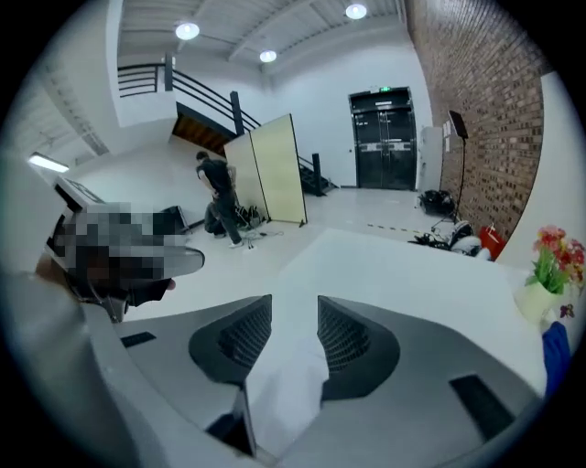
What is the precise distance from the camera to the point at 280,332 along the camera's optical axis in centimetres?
20.1

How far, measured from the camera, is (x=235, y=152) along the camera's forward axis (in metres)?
2.524

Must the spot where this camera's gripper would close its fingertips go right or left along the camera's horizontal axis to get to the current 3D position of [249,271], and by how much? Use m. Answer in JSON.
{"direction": "left", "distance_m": 0.506}

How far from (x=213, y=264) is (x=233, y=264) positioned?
0.329 meters

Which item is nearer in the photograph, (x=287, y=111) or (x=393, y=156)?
(x=393, y=156)

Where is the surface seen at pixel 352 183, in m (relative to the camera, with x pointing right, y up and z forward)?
(2.138, 1.711, 4.615)

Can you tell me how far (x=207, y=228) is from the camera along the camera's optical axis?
2377 mm

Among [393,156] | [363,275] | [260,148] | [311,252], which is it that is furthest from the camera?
[393,156]

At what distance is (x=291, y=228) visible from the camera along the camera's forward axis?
242.1cm

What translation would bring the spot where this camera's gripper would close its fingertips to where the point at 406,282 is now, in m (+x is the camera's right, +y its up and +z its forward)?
(0.245, -0.059, 0.128)

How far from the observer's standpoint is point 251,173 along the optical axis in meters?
2.578

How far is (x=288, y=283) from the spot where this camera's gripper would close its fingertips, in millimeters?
209

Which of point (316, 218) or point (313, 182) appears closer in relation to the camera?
point (316, 218)

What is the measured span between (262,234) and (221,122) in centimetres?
386.0

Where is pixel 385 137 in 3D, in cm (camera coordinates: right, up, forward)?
(287.2, 290.5, 333.7)

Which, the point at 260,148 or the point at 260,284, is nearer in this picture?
the point at 260,284

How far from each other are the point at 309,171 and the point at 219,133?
302.7 cm

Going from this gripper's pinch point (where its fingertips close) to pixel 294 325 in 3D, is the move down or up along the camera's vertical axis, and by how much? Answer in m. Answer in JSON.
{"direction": "down", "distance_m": 0.111}

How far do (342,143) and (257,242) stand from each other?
440.5 cm

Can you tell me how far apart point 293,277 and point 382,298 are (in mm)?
197

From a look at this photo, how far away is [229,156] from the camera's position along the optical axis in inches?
105.67

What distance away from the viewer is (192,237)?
281.9cm

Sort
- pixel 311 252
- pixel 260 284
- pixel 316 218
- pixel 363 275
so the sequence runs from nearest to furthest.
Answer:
pixel 363 275, pixel 311 252, pixel 260 284, pixel 316 218

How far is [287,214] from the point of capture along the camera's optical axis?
2586 millimetres

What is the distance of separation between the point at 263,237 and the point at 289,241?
525 mm

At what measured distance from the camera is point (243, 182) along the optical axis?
282.8 centimetres

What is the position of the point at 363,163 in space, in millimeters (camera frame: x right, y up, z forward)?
(2365, 2306, 4149)
